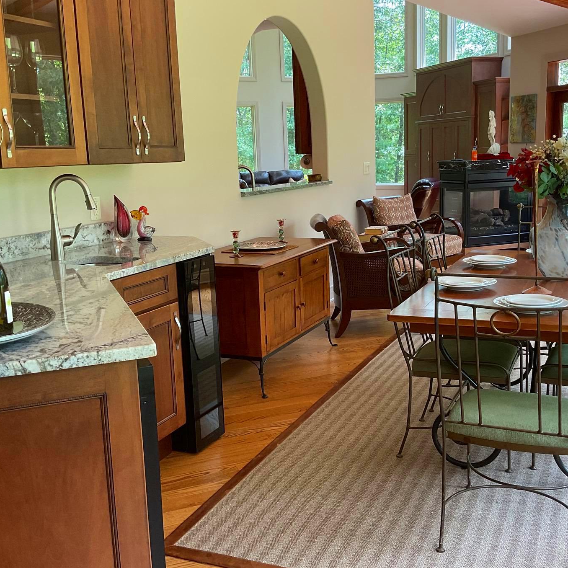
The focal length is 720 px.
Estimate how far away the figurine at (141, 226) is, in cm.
376.2
